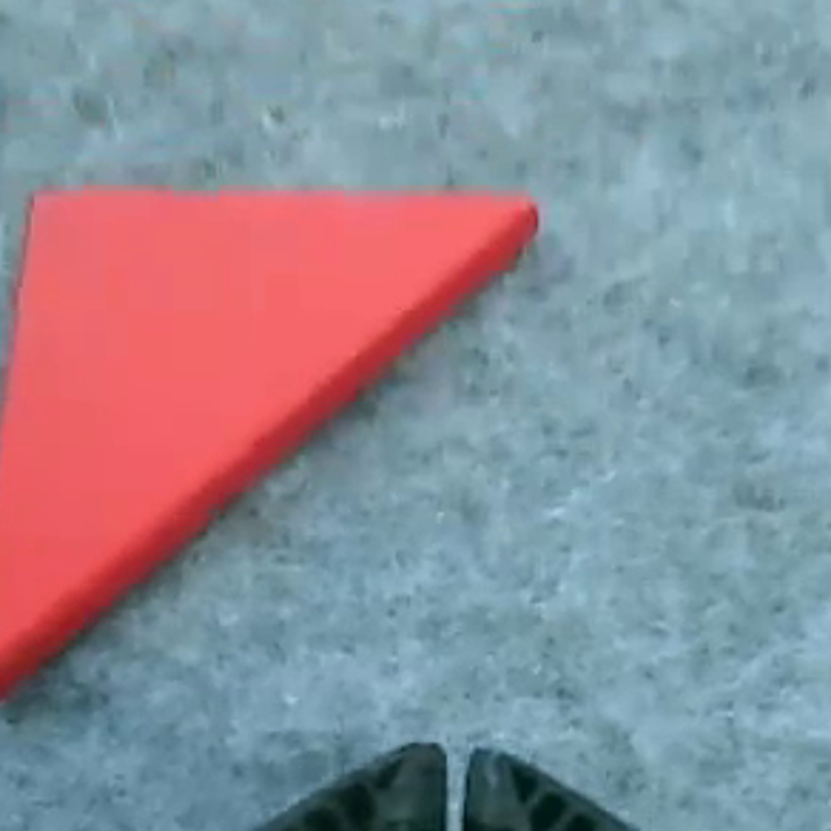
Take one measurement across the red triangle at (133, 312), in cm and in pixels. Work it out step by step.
Real size ≈ 5.1 cm
Edges: (34, 195), (268, 471)
Size in pixels = sqrt((268 - 34)^2 + (471 - 195)^2) = 362 px
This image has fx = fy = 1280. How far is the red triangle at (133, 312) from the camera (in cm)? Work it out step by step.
Distance = focal length * real size / size in pixels = 1280 * 5.1 / 362 = 18.0 cm
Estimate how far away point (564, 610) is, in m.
0.167
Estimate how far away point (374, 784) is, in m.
0.116
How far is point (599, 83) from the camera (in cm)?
18.6
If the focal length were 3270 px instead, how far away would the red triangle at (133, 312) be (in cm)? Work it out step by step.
Distance = focal length * real size / size in pixels = 3270 * 5.1 / 362 = 46.1 cm
